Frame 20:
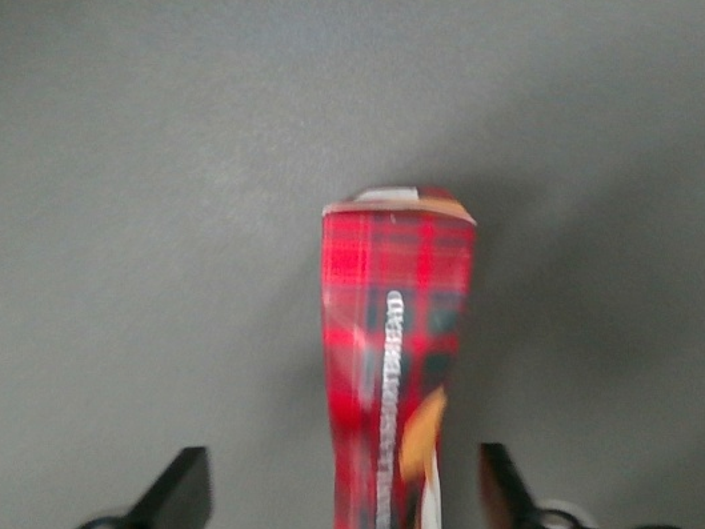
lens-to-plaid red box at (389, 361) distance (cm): 15
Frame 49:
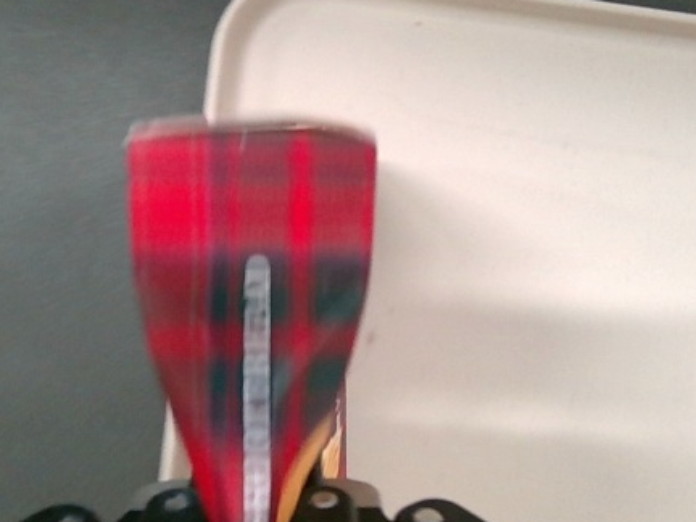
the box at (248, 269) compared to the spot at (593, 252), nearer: box at (248, 269)
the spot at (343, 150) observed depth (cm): 13
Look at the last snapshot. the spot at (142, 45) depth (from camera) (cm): 22
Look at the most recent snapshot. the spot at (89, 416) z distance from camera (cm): 23
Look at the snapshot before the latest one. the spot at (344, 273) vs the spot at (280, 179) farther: spot at (280, 179)
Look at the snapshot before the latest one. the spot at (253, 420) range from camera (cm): 26
